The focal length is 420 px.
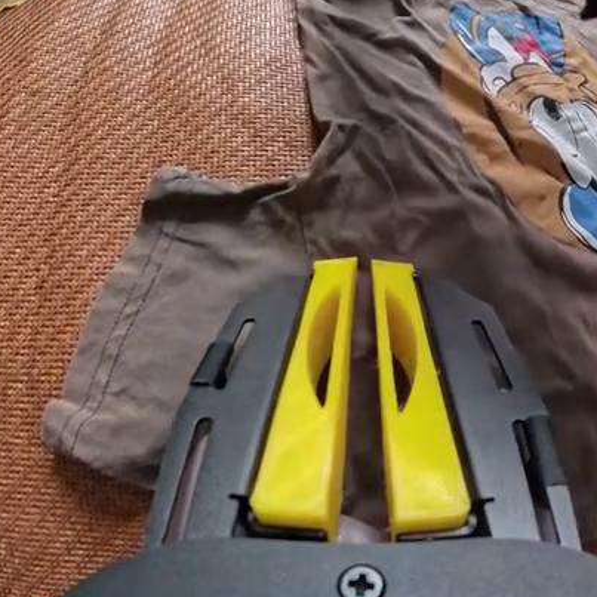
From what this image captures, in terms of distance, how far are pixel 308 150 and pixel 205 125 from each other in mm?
198

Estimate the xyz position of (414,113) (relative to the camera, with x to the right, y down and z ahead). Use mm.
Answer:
(220, -363, 744)

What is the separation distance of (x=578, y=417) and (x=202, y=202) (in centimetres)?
71.8

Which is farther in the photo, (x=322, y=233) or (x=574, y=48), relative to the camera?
(x=574, y=48)

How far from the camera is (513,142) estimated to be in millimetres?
745

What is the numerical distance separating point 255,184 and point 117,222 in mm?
237

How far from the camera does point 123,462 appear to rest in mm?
537

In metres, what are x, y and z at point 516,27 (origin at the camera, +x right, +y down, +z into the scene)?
(0.561, -0.725, 0.862)

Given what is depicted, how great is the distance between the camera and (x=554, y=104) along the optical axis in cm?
78.4

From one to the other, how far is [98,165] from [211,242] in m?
0.266

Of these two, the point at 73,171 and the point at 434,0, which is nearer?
the point at 73,171

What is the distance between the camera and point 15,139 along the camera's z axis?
0.680 meters

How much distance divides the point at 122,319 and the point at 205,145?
12.88 inches

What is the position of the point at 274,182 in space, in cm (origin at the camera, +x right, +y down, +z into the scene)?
(-4.2, -18.8, 67.3)

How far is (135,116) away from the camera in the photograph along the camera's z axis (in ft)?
2.349

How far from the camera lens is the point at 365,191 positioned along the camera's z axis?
2.232ft

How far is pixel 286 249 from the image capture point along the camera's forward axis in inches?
25.69

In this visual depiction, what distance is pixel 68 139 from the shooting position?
691mm

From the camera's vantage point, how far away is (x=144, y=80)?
0.741 m

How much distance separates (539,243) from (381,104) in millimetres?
405
